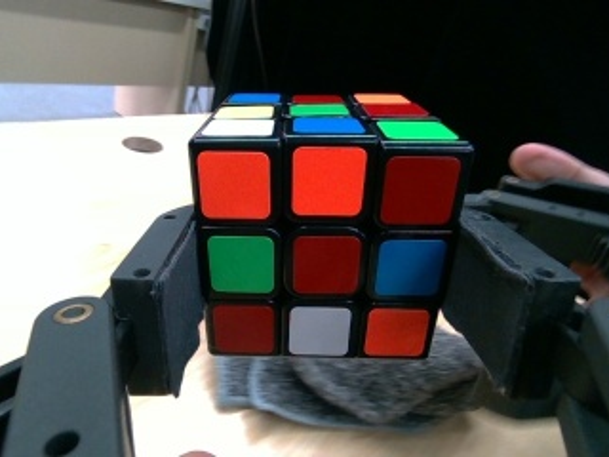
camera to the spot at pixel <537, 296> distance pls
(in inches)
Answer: 2.7 inches
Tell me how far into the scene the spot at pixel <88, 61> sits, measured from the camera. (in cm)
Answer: 150.5 centimeters
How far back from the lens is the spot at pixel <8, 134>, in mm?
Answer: 411 millimeters
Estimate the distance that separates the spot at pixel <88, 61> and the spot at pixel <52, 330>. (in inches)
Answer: 69.3 inches
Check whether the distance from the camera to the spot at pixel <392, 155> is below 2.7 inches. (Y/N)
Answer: N
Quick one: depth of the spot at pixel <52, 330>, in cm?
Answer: 6.4 centimeters
